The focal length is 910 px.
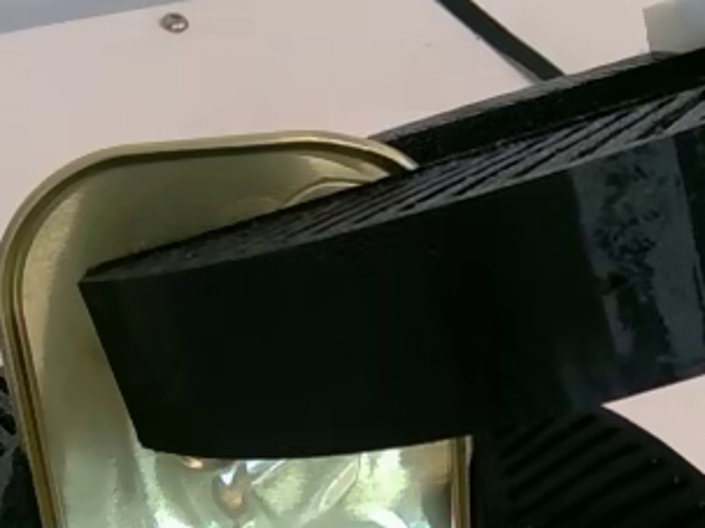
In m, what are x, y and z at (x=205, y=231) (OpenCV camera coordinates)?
(-0.017, -0.004, 0.107)

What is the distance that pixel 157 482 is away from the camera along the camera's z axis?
108mm

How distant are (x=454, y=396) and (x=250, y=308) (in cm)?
2.3

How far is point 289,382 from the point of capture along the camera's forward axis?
0.096m

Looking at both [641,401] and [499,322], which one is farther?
[641,401]

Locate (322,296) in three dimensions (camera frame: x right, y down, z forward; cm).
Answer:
(-0.3, 0.3, 9.3)

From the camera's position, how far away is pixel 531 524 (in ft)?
0.316

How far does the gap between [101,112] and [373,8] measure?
0.191m

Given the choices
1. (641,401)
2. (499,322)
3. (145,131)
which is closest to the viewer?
(499,322)

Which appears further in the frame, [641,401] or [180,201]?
[641,401]

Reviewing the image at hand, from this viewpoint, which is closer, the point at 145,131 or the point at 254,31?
the point at 145,131

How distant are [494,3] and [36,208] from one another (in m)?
0.514

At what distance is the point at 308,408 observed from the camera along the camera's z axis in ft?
0.316

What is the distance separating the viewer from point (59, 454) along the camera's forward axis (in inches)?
4.11

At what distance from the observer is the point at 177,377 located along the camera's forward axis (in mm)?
99

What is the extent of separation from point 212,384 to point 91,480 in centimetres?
2.2

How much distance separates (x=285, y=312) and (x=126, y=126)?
342mm

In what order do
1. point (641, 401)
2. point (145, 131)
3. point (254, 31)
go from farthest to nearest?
point (254, 31), point (145, 131), point (641, 401)

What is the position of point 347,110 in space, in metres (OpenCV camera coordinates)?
(-0.003, -0.076, 0.464)

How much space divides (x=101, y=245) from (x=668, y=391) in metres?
0.324

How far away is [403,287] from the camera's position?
9.2 centimetres

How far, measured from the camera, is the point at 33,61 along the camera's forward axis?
1.420 feet

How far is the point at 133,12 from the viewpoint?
1.575 ft
